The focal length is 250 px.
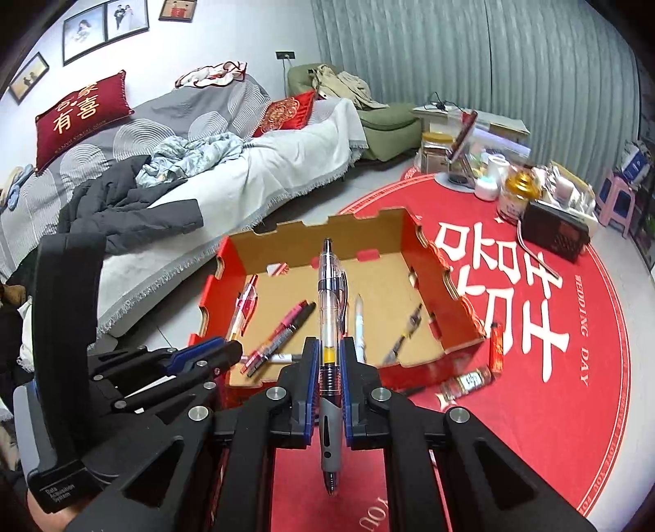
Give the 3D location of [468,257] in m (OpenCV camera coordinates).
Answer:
(0.247, -0.039, 0.401)

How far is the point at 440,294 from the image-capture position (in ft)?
0.943

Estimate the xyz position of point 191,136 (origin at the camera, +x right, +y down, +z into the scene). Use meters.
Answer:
(-0.815, -0.838, 1.146)

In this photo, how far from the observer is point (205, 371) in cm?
13.0

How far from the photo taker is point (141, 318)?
980 mm

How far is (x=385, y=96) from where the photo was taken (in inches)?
81.09

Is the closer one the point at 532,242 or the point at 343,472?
the point at 343,472

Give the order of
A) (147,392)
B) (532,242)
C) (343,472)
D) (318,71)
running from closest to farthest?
(147,392)
(343,472)
(532,242)
(318,71)

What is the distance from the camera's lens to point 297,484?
193 millimetres

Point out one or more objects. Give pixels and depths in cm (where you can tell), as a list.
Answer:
- red lighter (496, 348): 26.3 cm
- black pen (330, 327): 12.3 cm
- small bottle (467, 383): 24.0 cm
- black radio (557, 235)

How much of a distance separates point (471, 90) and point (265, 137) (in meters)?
1.905

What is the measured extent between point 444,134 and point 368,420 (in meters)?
0.909

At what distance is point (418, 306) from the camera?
339mm

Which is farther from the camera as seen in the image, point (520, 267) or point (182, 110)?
point (182, 110)

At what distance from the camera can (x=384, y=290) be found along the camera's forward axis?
369 millimetres

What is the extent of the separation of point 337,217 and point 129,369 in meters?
0.330

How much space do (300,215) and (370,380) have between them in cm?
143.5

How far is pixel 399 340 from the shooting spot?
30.0cm
